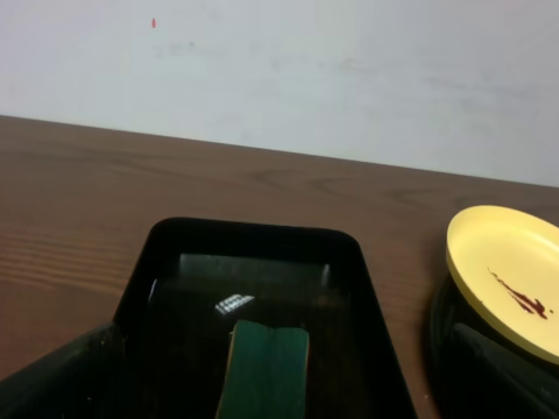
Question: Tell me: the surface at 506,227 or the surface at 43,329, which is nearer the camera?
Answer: the surface at 43,329

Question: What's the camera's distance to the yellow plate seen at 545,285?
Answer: about 14.1 in

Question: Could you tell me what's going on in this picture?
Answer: A black tray holding a green block-like object sits on a brown wood-grain surface, with a yellow plate resting on something dark to its right and a pale wall behind.

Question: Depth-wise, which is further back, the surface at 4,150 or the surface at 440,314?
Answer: the surface at 4,150

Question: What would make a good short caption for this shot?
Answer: Green block in a black tray

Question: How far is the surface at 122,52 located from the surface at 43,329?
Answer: about 16.0 in

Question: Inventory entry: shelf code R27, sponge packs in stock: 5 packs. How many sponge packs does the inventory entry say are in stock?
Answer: The entry lists 5 packs in stock.

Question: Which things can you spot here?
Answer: A black tray, a green block-like object, a yellow plate on something dark, a wood-grain surface and a pale wall.

